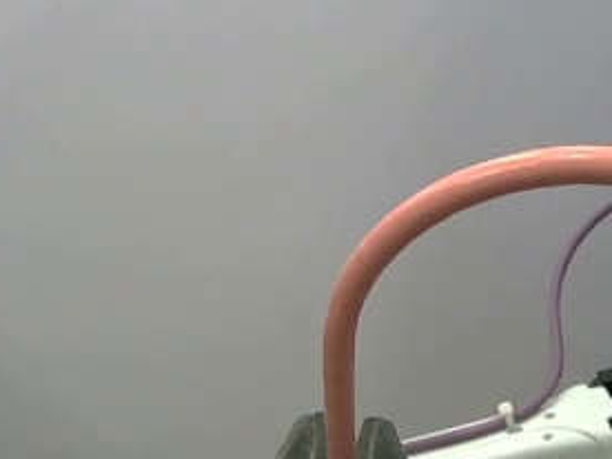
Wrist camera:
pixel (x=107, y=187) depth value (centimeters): 77.9
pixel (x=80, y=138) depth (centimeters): 77.0
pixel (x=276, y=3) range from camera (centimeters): 77.6
